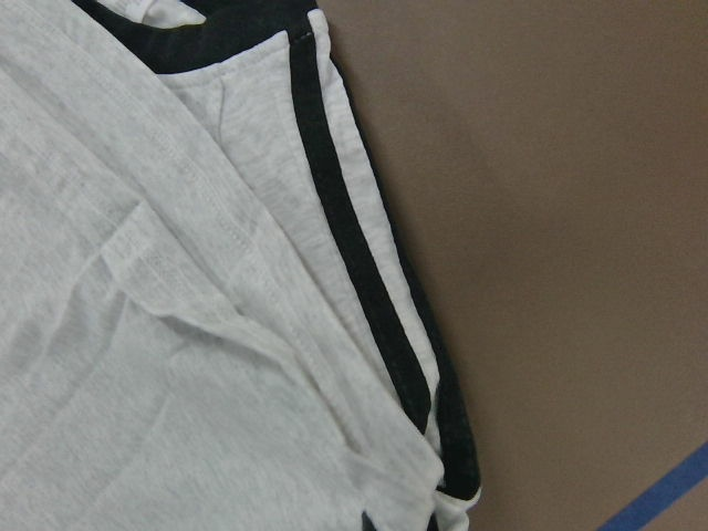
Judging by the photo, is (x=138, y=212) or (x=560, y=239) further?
(x=138, y=212)

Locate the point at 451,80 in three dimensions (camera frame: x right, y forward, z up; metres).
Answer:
(0.039, 0.207, 0.074)

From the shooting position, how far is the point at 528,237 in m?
0.20

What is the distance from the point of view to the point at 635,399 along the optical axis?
0.20 meters

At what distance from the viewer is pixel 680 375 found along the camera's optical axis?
0.639 feet

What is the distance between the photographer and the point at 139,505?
23.0 centimetres

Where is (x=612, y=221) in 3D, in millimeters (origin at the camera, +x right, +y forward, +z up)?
(99, 197, 16)

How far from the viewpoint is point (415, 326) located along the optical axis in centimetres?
21.0

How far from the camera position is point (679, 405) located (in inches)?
7.69

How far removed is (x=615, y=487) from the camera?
0.659 ft

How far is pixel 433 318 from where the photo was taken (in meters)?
0.21

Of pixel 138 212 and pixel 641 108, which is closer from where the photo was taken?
pixel 641 108

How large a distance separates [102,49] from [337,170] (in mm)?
122

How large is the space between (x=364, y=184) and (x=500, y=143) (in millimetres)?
57

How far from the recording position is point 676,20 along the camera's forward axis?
190 mm

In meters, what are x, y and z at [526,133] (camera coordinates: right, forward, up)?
(0.067, 0.202, 0.052)

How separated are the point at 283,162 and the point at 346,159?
0.088ft

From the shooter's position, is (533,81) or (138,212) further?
(138,212)

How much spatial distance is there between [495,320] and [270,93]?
13.4 centimetres

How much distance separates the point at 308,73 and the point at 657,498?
0.723ft

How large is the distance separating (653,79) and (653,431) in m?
0.14
